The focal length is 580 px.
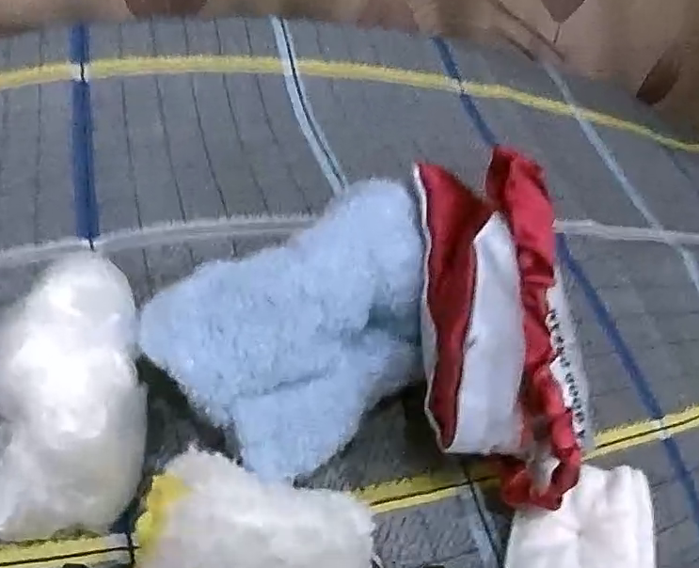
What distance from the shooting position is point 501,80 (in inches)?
13.82

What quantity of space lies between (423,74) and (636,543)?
0.867 feet

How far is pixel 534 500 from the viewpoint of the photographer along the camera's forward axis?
15.1 cm

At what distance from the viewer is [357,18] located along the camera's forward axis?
1.069ft

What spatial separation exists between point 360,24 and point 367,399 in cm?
25.6

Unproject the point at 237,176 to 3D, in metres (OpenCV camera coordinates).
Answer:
(-0.044, -0.045, 0.229)

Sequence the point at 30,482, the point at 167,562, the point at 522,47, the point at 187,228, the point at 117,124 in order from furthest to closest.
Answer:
the point at 522,47 → the point at 117,124 → the point at 187,228 → the point at 30,482 → the point at 167,562

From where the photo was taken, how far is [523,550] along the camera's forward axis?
0.478 feet

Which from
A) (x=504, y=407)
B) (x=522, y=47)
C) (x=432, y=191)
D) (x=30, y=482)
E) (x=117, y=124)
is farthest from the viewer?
(x=522, y=47)

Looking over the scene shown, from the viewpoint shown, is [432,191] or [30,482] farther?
[432,191]

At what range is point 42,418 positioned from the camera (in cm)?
11.2

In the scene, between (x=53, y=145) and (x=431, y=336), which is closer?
(x=431, y=336)

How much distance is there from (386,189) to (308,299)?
0.05 meters

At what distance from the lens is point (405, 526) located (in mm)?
153

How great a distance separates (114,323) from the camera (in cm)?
12.9

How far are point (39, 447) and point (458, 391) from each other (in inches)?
3.88

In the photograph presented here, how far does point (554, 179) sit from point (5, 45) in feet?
0.95

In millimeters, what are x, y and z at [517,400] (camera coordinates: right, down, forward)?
(46, 29, 148)

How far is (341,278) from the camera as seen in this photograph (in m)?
0.14

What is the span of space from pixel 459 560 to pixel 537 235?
0.10 metres

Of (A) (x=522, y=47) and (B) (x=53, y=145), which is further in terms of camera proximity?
(A) (x=522, y=47)

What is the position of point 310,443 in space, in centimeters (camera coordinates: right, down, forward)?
(-0.9, 4.0, 14.0)

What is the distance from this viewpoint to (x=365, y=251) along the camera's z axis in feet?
0.50
